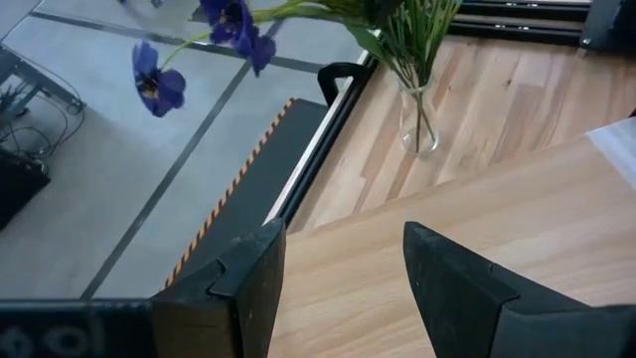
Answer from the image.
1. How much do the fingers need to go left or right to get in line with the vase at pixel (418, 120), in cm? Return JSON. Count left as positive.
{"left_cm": -13.2}
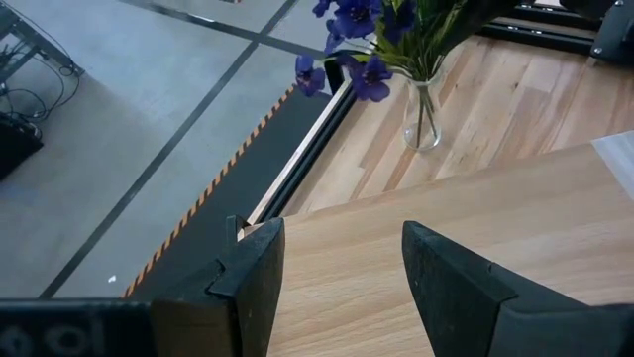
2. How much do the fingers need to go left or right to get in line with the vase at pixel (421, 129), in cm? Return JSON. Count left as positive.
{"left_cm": -14.3}
